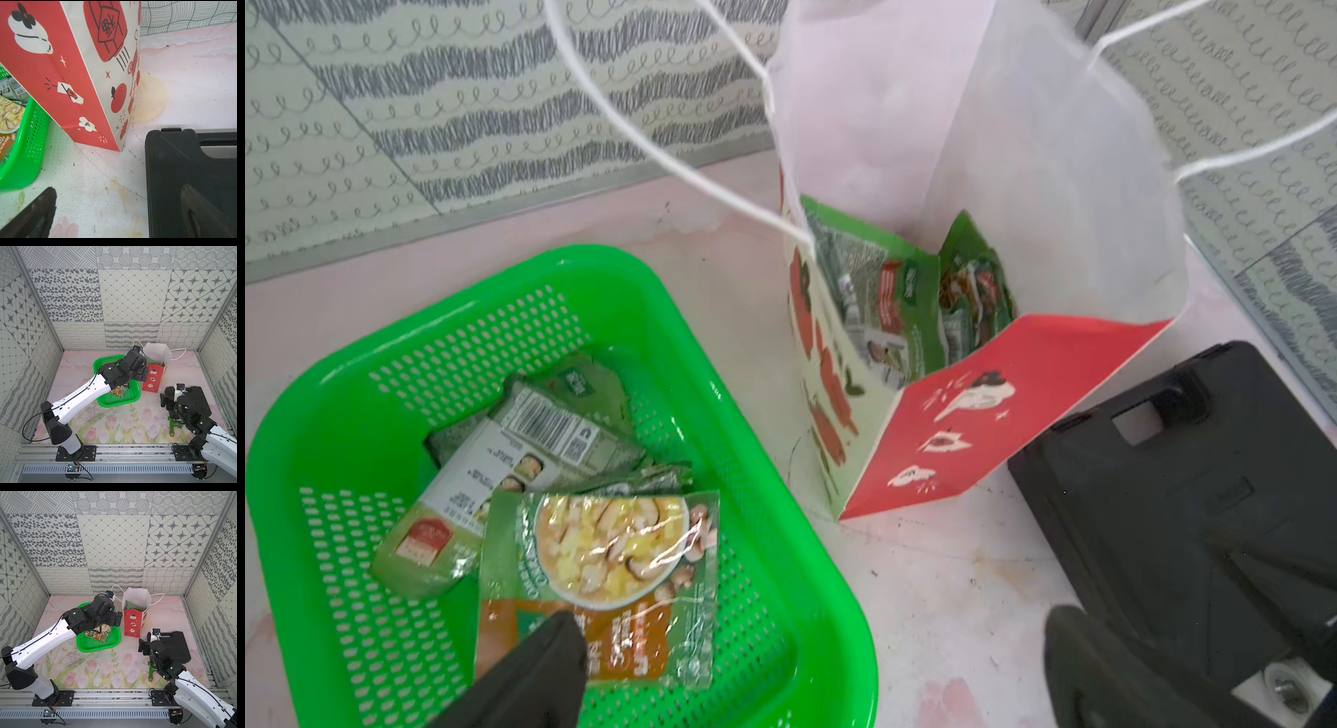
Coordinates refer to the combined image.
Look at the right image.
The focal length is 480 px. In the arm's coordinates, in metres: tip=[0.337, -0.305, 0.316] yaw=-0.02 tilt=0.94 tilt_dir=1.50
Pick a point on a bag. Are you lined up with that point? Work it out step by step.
Bag: pixel (1014, 399)
Going straight down, the gripper lands at: (792, 626)
Offset right in the image ≈ 0.102 m
Offset up in the image ≈ 0.092 m
Image right, in the arm's axes = (cos(yaw), sin(yaw)) = (cos(-0.02), sin(-0.02)) = (1.000, -0.020)
Image up, in the arm's axes = (-sin(yaw), cos(yaw)) = (0.020, 1.000)
Move = offset right · image right + offset up · image up = 0.102 · (1.000, -0.020) + 0.092 · (0.020, 1.000) = (0.104, 0.090) m
New position = tip + move = (0.337, -0.305) + (0.104, 0.090) = (0.441, -0.215) m
Distance to move = √(0.104² + 0.090²) = 0.138 m
Lined up (within 0.02 m)? 0.138 ≥ 0.02, so no
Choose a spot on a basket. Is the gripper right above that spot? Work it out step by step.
Basket: pixel (361, 361)
Going straight down, the gripper lands at: (792, 626)
Offset right in the image ≈ -0.292 m
Offset up in the image ≈ 0.150 m
Image right, in the arm's axes = (cos(yaw), sin(yaw)) = (cos(-0.02), sin(-0.02)) = (1.000, -0.020)
Image up, in the arm's axes = (-sin(yaw), cos(yaw)) = (0.020, 1.000)
Move = offset right · image right + offset up · image up = -0.292 · (1.000, -0.020) + 0.150 · (0.020, 1.000) = (-0.289, 0.156) m
New position = tip + move = (0.337, -0.305) + (-0.289, 0.156) = (0.048, -0.149) m
Distance to move = √((-0.289)² + 0.156²) = 0.328 m
Lined up (within 0.02 m)? 0.328 ≥ 0.02, so no
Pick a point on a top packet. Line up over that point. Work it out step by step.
Top packet: pixel (614, 563)
Going straight down, the gripper lands at: (792, 626)
Offset right in the image ≈ -0.122 m
Offset up in the image ≈ 0.038 m
Image right, in the arm's axes = (cos(yaw), sin(yaw)) = (cos(-0.02), sin(-0.02)) = (1.000, -0.020)
Image up, in the arm's axes = (-sin(yaw), cos(yaw)) = (0.020, 1.000)
Move = offset right · image right + offset up · image up = -0.122 · (1.000, -0.020) + 0.038 · (0.020, 1.000) = (-0.121, 0.040) m
New position = tip + move = (0.337, -0.305) + (-0.121, 0.040) = (0.216, -0.265) m
Distance to move = √((-0.121)² + 0.040²) = 0.127 m
Lined up before the move (within 0.02 m)? 0.127 ≥ 0.02, so no
